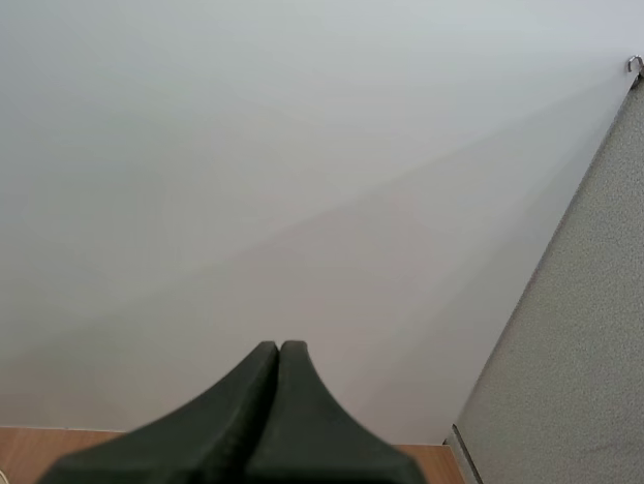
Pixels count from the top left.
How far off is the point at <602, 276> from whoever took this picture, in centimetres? 44.2
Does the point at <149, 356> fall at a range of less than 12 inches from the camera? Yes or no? no
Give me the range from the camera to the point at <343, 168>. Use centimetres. 43.6
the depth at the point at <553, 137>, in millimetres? 447
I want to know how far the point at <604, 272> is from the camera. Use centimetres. 44.1
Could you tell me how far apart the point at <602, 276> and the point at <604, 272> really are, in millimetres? 5
